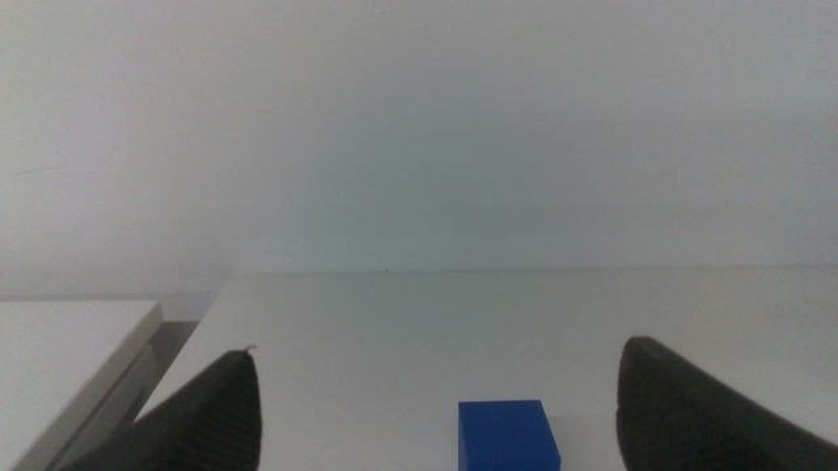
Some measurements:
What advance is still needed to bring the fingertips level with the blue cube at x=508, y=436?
Only counting the approach direction, the blue cube at x=508, y=436 is forward of the fingertip plane by 17.2 cm.
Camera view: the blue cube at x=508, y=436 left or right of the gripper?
Relative to my fingers, the blue cube at x=508, y=436 is on my right.
